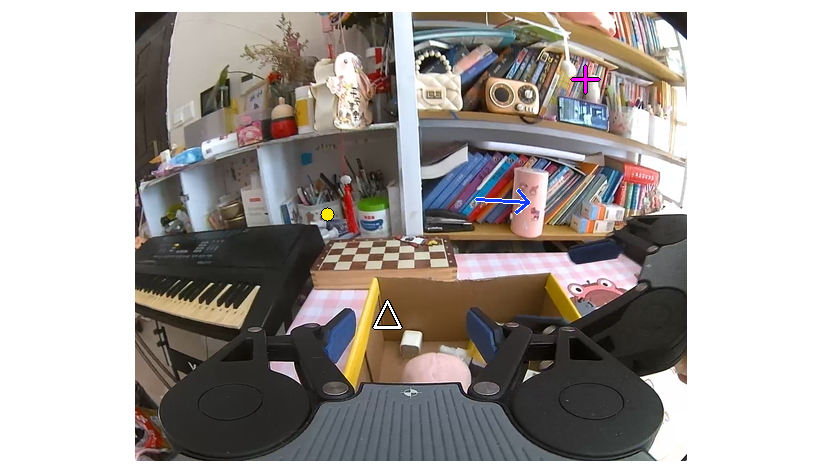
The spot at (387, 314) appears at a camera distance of 0.342m.
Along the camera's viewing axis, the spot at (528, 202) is 0.554m out.
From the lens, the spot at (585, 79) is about 0.460m away.
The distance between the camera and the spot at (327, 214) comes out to 0.732m.
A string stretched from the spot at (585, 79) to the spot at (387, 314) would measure 0.748m.
